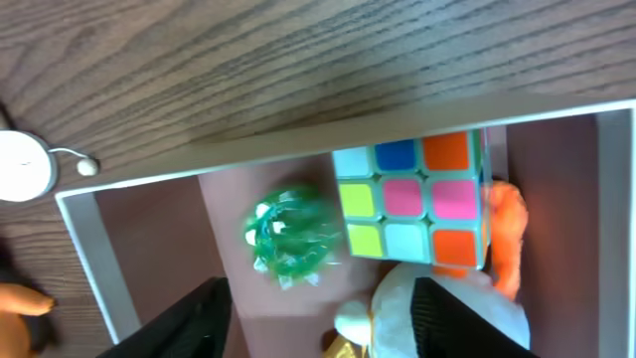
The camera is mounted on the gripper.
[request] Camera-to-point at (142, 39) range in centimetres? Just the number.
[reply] 20.3
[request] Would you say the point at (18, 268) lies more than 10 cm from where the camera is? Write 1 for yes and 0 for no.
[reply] 1
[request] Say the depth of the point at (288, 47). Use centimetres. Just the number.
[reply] 18.4
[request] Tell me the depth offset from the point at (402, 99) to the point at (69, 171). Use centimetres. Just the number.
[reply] 6.2
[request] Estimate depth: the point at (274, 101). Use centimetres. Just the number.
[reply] 19.4
